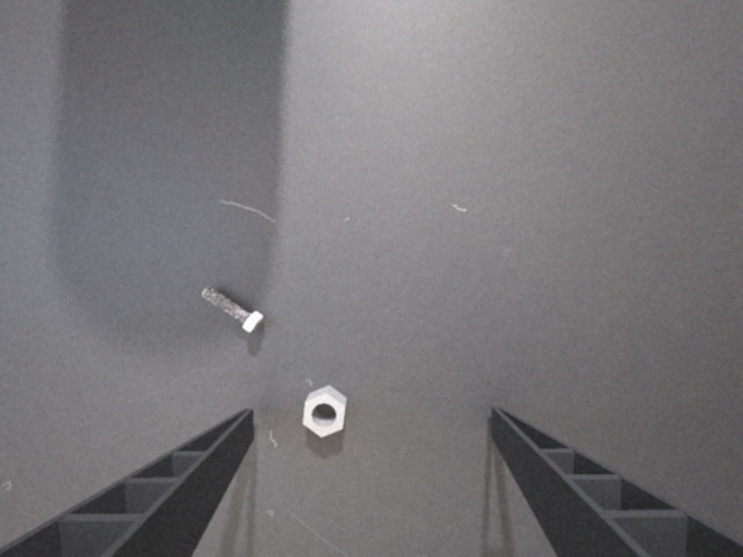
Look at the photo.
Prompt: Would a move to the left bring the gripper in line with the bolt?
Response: Yes

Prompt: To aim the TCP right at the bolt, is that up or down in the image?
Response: up

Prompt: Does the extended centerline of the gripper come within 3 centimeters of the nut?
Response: Yes

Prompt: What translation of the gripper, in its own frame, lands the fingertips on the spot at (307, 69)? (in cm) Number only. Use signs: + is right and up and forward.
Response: (-2.1, +11.5, +0.5)

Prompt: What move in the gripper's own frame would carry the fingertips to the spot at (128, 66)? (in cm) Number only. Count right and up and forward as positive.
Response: (-7.9, +11.7, +0.6)

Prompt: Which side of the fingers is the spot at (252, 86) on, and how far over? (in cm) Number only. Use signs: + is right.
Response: -3.9

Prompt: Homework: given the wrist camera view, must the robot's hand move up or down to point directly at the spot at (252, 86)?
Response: up

